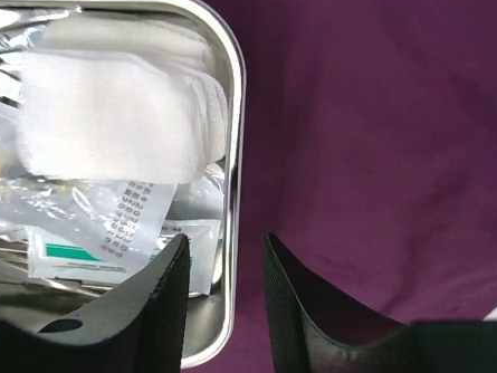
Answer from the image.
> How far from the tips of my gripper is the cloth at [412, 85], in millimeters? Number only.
109
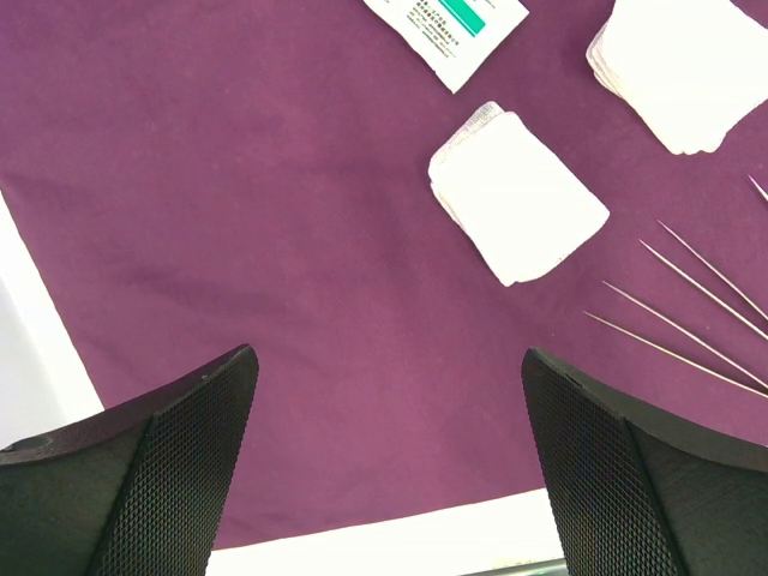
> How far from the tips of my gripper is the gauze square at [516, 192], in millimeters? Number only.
106
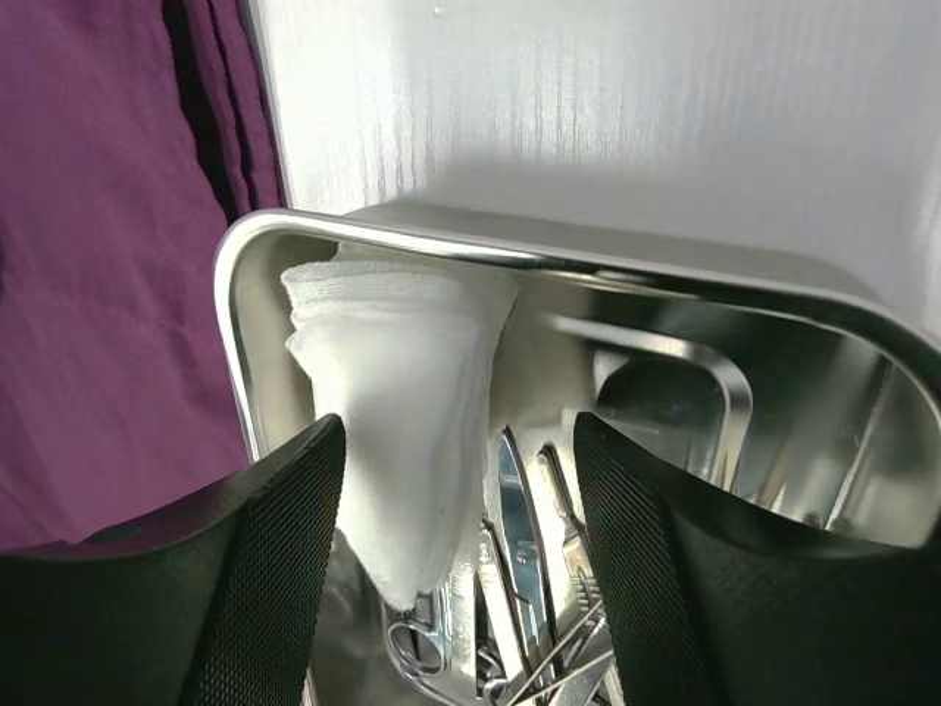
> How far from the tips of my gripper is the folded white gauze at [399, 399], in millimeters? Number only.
21
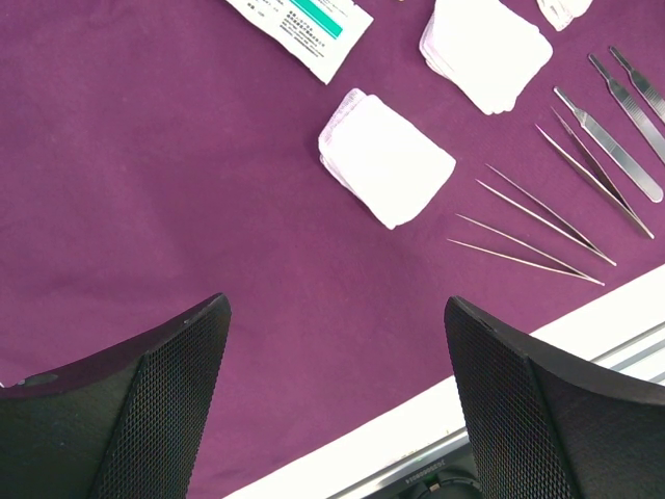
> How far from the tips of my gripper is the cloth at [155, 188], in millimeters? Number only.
144
